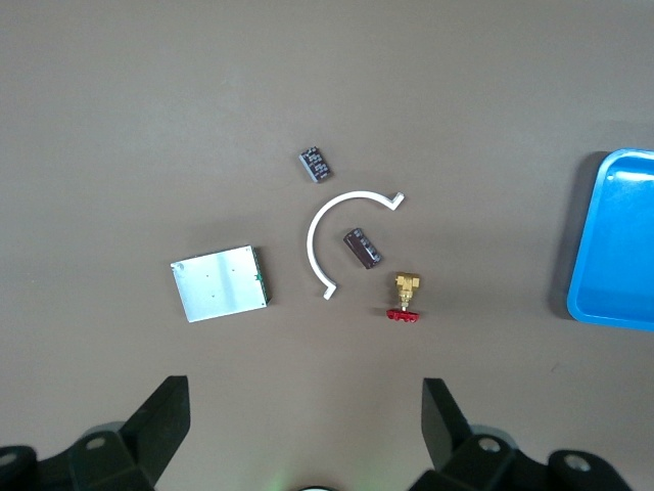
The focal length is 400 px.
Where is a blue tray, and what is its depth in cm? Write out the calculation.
Position in the image: (611, 286)
Edges: (610, 154), (610, 325)
Size in pixels = 325 - 154 = 171 px
Actual size ~ 25.8 cm
Depth = focal length * actual size / size in pixels = 400 * 25.8 / 171 = 60.4 cm
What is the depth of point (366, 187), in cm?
61.3
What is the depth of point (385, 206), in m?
0.618
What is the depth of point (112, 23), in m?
0.583
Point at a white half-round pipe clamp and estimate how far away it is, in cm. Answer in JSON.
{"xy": [391, 204], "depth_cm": 59.4}
